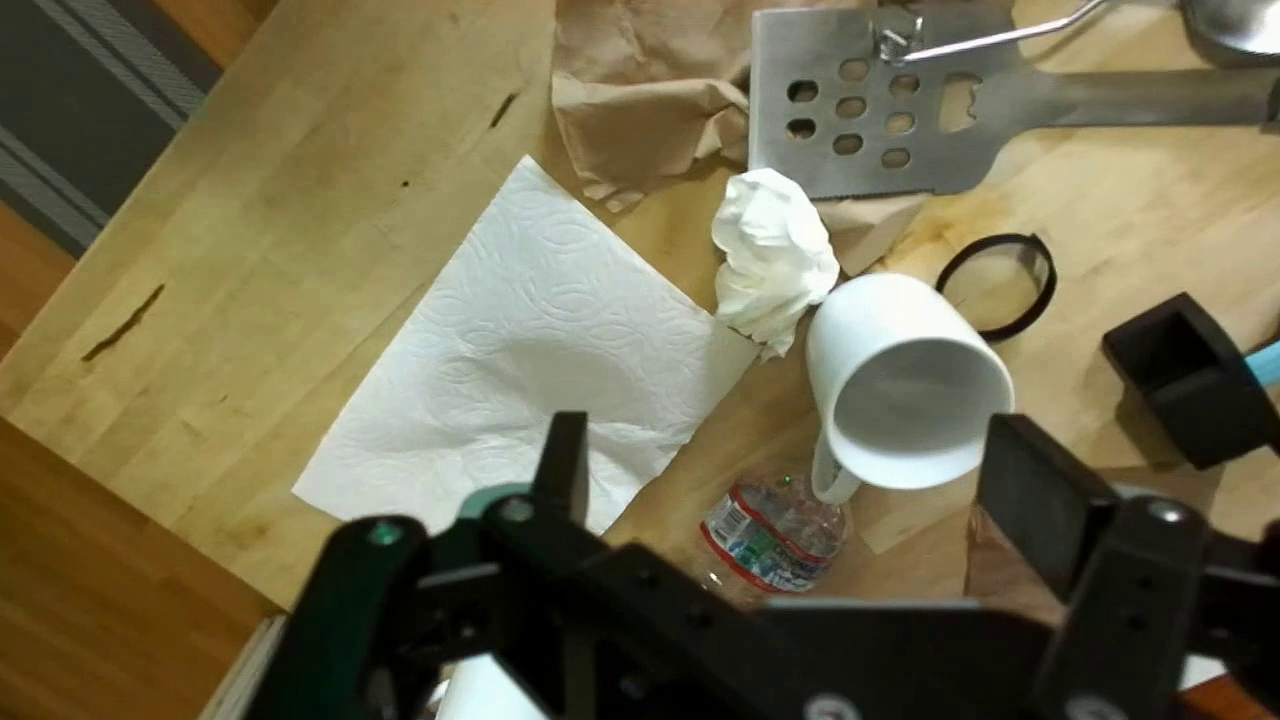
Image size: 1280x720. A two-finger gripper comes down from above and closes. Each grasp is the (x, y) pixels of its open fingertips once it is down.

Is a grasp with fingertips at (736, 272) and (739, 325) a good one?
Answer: Yes

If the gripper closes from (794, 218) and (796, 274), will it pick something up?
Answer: No

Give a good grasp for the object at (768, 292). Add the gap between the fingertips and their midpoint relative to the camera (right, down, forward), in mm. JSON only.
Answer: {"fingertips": [[749, 267], [758, 323]], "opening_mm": 30, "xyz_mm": [56, -34, 372]}

